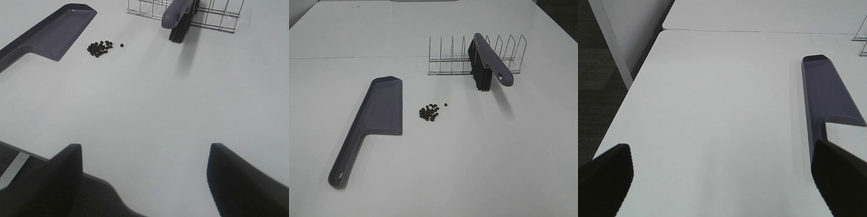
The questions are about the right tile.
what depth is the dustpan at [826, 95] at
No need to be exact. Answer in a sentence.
Along the camera's viewing axis, the dustpan at [826, 95] is 0.48 m out.
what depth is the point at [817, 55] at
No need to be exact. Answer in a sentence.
Along the camera's viewing axis, the point at [817, 55] is 0.57 m out.
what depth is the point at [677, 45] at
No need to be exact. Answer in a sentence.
Along the camera's viewing axis, the point at [677, 45] is 0.61 m out.
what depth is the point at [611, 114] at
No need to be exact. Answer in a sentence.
Along the camera's viewing axis, the point at [611, 114] is 1.37 m out.
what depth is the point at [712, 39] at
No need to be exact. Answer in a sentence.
Along the camera's viewing axis, the point at [712, 39] is 0.63 m out.
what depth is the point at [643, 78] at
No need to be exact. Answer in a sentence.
Along the camera's viewing axis, the point at [643, 78] is 0.53 m out.
